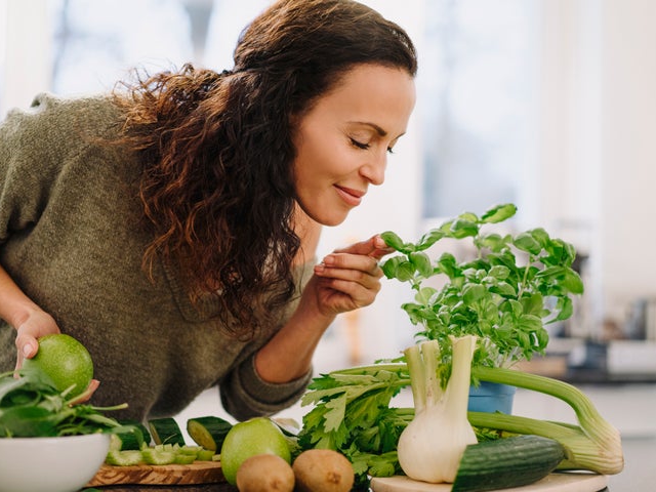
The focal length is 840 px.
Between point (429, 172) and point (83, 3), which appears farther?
point (429, 172)

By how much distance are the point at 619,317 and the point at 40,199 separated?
10.0 feet

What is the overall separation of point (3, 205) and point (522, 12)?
10.9 feet

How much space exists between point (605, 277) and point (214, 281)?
286cm

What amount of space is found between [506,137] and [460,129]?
26 cm

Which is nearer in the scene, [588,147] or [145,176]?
[145,176]

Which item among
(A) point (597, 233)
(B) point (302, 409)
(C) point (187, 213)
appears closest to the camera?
(C) point (187, 213)

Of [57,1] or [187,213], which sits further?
[57,1]

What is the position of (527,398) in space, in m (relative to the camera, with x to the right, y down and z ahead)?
(0.74, 0.56, 3.13)

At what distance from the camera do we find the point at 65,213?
142 cm

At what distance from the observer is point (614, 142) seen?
3863 mm

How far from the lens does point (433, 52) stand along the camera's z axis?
157 inches

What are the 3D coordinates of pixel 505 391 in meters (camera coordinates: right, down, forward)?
(0.24, 0.20, 1.16)

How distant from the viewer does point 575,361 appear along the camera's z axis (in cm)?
336

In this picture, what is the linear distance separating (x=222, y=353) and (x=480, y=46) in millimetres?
2941

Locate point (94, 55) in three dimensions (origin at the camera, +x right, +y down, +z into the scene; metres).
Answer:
(-0.94, -0.77, 3.41)

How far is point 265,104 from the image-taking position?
131 centimetres

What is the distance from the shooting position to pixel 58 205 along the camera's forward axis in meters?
1.41

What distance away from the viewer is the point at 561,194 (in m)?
4.15

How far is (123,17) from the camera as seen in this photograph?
344 cm

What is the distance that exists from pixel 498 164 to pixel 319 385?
324 cm

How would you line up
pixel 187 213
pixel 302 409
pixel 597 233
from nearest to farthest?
pixel 187 213 < pixel 302 409 < pixel 597 233

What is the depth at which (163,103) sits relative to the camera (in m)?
1.41
